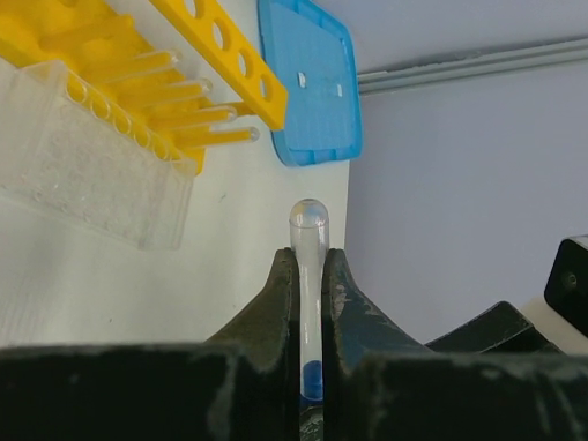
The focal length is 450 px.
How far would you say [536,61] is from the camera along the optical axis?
78.1 centimetres

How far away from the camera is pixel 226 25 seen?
31.4 centimetres

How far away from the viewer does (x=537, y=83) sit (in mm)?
779

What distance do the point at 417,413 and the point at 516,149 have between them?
0.835 metres

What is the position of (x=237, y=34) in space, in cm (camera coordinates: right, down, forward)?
(-4.1, -13.6, 32.4)

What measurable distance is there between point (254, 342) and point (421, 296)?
72.5 cm

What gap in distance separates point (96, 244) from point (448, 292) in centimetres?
58.9

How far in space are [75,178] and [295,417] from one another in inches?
10.22

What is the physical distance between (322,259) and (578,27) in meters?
0.846

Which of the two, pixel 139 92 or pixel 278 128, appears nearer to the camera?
pixel 139 92

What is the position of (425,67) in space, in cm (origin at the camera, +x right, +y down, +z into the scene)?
(26.3, -30.6, 87.4)

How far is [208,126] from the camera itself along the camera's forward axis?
0.379 meters

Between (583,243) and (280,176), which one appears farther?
(280,176)

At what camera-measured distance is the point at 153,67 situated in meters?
0.280

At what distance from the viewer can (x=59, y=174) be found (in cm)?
29.5

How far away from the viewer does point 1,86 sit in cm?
26.4

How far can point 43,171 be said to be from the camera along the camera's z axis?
0.285 metres

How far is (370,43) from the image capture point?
0.844 meters

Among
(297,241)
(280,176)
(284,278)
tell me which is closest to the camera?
(284,278)

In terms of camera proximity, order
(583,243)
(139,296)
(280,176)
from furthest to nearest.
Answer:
(280,176)
(139,296)
(583,243)

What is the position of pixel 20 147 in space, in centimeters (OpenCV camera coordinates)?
(-16.2, -4.4, 27.2)

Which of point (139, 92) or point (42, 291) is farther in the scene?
point (139, 92)

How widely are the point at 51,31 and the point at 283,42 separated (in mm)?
357
